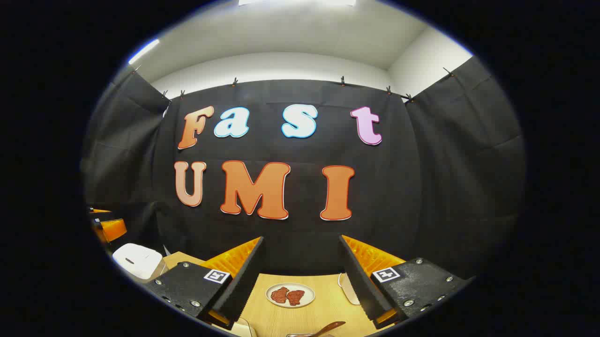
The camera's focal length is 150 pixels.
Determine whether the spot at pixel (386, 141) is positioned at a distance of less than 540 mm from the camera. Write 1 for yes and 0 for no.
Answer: 0
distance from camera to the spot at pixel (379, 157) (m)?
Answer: around 0.734 m
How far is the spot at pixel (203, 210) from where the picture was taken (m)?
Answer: around 0.689 m
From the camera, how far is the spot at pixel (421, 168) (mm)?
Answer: around 712 mm
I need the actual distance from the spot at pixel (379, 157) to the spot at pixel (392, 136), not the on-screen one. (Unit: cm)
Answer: around 20.0 cm
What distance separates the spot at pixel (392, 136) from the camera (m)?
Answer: around 0.763 m
